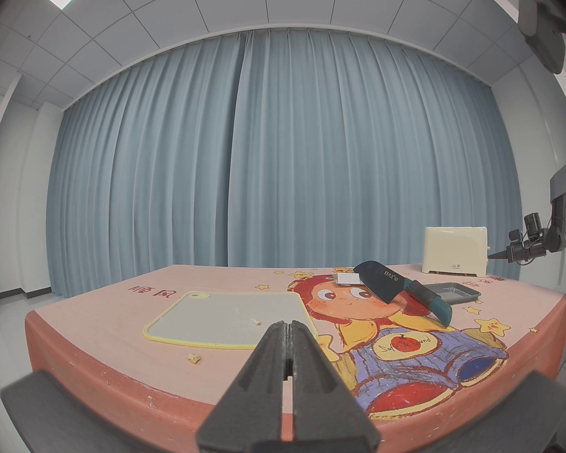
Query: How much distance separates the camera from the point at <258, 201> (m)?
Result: 1.153m
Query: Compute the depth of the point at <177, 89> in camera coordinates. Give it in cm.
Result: 122.8cm
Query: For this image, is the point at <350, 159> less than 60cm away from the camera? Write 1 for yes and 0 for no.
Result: 0
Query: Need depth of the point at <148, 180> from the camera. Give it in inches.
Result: 47.2in
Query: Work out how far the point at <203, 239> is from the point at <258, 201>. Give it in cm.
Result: 45.8cm
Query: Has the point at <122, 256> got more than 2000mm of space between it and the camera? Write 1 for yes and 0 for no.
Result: 0
